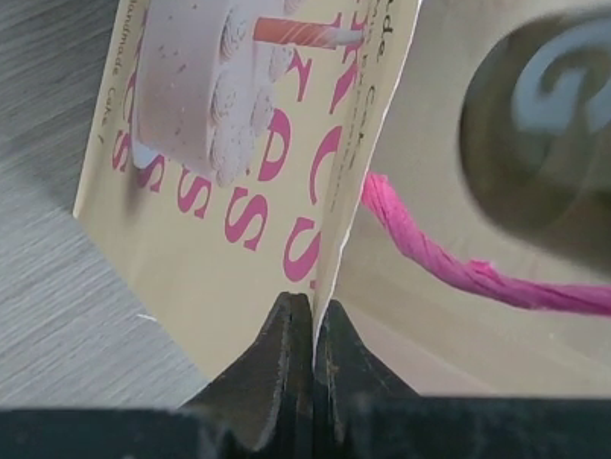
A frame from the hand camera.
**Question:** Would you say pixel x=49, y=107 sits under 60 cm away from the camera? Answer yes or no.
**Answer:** yes

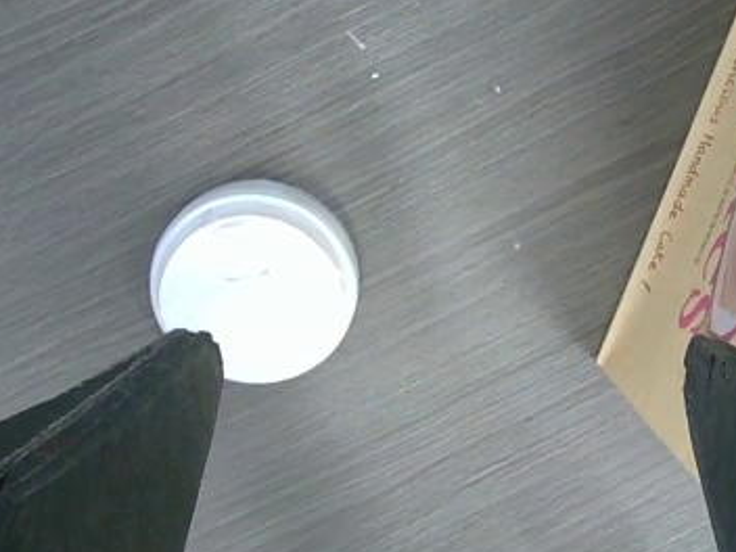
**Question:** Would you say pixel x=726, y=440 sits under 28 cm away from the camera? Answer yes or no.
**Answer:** yes

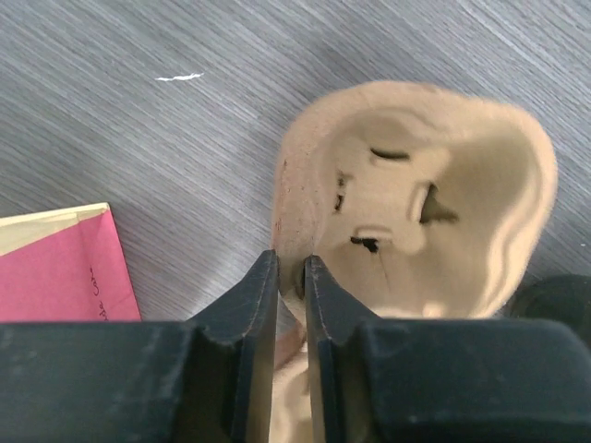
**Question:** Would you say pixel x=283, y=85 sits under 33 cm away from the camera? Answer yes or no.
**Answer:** yes

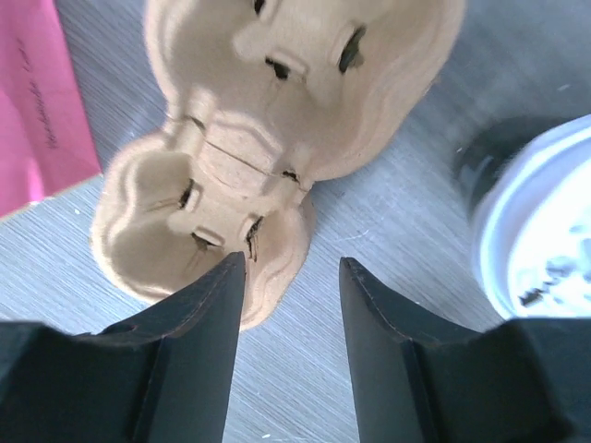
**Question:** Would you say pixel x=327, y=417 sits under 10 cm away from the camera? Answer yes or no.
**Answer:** no

